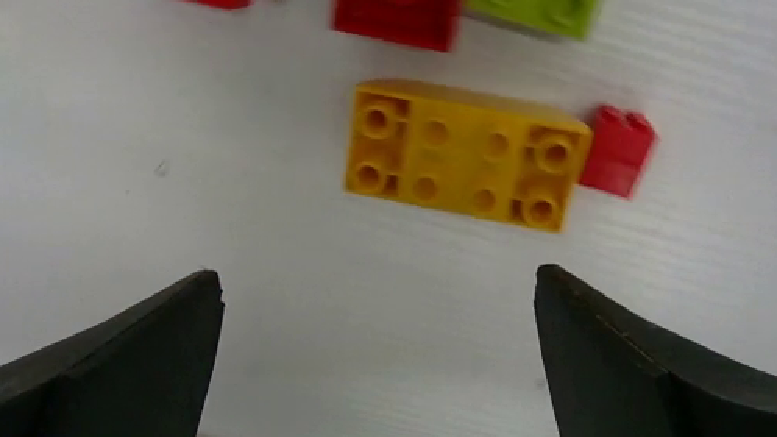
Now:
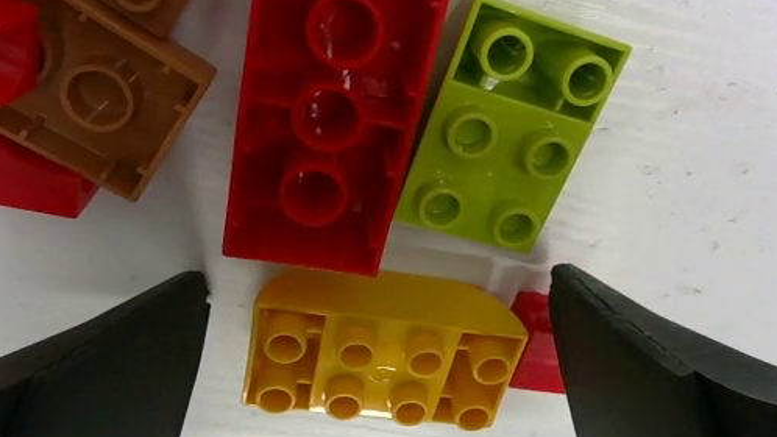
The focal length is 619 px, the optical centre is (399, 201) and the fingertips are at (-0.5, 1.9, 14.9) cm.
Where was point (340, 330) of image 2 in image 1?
[422, 113]
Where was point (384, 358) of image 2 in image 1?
[460, 145]
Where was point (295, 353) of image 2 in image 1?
[385, 130]
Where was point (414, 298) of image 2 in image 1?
[491, 101]
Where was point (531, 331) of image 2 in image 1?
[597, 133]
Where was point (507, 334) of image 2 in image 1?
[573, 129]
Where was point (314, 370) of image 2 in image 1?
[400, 152]
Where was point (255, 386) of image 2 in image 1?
[353, 163]
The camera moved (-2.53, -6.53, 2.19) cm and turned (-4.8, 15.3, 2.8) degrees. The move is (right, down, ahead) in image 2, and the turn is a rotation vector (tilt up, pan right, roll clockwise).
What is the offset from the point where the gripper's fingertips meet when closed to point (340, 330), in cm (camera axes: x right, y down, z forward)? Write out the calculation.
Match in image 1: (422, 113)
Lens distortion: small
Corrected for the turn = (422, 113) rotated by (4.8, -15.3, -2.8) degrees = (247, 59)
Disparity in y = 59 − 330 = -271 px
Pixels from centre = 59 − 201 = -142 px
Depth = (focal length × move down − pixels from centre × move ahead) / disparity = (619 × (-6.53) − (-142) × 2.19) / (-271) = (-4042.07 − (-310.98)) / (-271) = -3731.09 / (-271) = 13.8 cm
Right of the camera = (x − centre x) × depth / focal length = (340 − 399) × 13.8 / 619 = -1.3 cm
Down from the camera = (y − centre y) × depth / focal length = (330 − 201) × 13.8 / 619 = 2.9 cm
From the fingertips = (right, down, depth) − fingertips = (-1.3, 2.9, 13.8) − (-0.5, 1.9, 14.9) = (-0.8, 1.0, -1.1) cm
If I closed now, would that point be between the fingertips? yes
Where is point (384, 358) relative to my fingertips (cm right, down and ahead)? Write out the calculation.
Match in image 1: (460, 145)
Lens distortion: small
Corrected for the turn = (460, 145) rotated by (4.8, -15.3, -2.8) degrees = (289, 92)
Disparity in y = 92 − 358 = -266 px
Pixels from centre = 92 − 201 = -109 px
Depth = (focal length × move down − pixels from centre × move ahead) / disparity = (619 × (-6.53) − (-109) × 2.19) / (-266) = (-4042.07 − (-238.71)) / (-266) = -3803.36 / (-266) = 14.3 cm
Right of the camera = (x − centre x) × depth / focal length = (384 − 399) × 14.3 / 619 = -0.3 cm
Down from the camera = (y − centre y) × depth / focal length = (358 − 201) × 14.3 / 619 = 3.6 cm
From the fingertips = (right, down, depth) − fingertips = (-0.3, 3.6, 14.3) − (-0.5, 1.9, 14.9) = (0.2, 1.7, -0.6) cm
If I closed now, would that point be between the fingertips? yes
